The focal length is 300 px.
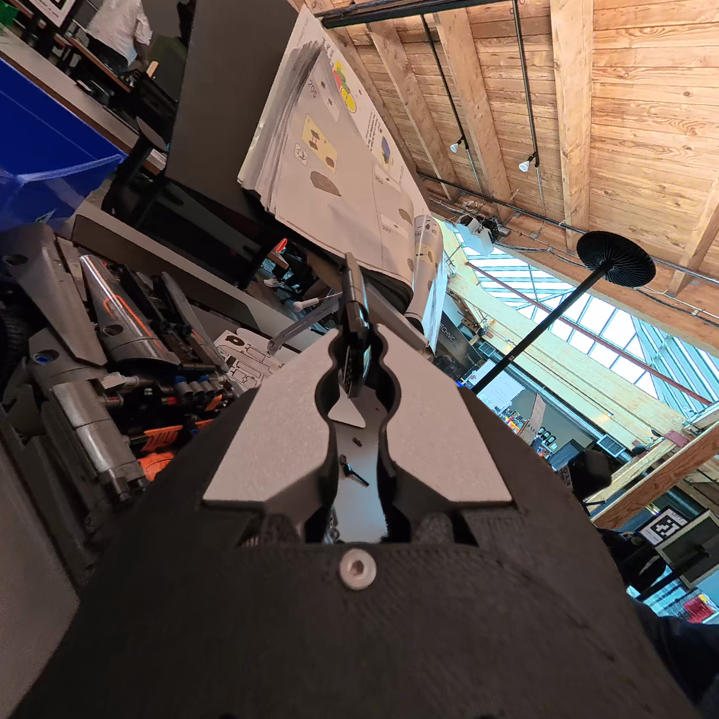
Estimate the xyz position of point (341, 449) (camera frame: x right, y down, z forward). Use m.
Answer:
(-0.024, 0.118, 0.395)

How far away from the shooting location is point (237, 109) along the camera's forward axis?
0.887 feet

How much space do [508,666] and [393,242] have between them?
38.6 centimetres

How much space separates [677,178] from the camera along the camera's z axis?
269.9 centimetres

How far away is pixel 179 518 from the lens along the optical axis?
6.0cm

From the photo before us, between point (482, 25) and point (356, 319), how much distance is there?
4353 millimetres

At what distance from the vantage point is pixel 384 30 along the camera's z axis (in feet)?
12.083

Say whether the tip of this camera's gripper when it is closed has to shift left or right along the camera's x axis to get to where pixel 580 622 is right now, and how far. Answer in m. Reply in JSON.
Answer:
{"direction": "right", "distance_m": 0.032}

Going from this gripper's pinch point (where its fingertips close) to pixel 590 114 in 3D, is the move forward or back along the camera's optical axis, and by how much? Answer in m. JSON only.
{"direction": "forward", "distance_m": 2.665}

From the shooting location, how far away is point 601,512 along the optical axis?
129.78 inches

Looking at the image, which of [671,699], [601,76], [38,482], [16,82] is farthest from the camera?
[601,76]

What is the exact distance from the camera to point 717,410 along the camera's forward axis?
4418 mm

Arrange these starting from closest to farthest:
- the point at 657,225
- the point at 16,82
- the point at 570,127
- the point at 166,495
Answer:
the point at 166,495
the point at 16,82
the point at 570,127
the point at 657,225

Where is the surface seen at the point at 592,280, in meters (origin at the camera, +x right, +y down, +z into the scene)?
(1.297, -0.439, 1.681)

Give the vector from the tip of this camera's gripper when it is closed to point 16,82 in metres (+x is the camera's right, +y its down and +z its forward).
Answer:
(-0.328, -0.250, 0.137)

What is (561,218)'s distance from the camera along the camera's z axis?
4.241 meters

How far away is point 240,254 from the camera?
130.6 cm

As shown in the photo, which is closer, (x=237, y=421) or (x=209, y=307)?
(x=237, y=421)

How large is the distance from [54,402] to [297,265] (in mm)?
4129

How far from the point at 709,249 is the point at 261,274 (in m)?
5.129

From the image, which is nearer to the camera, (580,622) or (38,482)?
(580,622)

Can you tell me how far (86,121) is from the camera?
1118 millimetres

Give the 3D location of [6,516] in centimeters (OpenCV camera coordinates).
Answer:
(-15.2, 6.8, 13.0)

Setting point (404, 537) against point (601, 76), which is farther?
point (601, 76)

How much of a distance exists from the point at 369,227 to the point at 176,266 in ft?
1.069

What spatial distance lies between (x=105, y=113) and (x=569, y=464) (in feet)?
7.236

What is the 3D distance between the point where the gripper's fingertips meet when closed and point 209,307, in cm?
37.9
